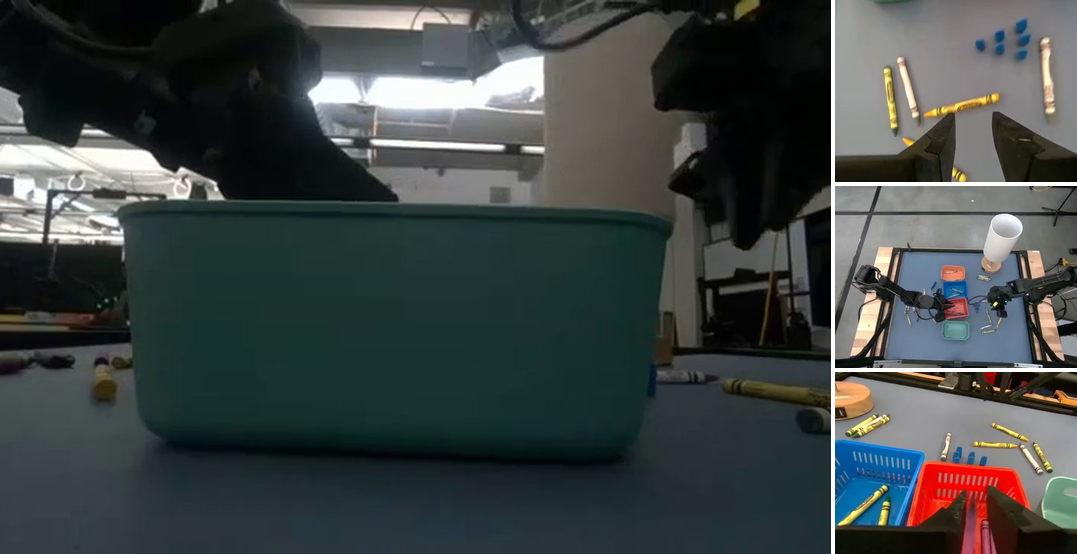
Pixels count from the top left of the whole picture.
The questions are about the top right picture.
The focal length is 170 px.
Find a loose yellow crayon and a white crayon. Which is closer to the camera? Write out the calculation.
Loose yellow crayon: at (963, 106), depth ≈ 19.5 cm
White crayon: at (1046, 76), depth ≈ 17.3 cm
Depths: 17.3 < 19.5
Answer: white crayon
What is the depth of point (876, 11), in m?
0.23
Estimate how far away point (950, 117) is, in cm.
9.5
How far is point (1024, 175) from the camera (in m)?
0.07
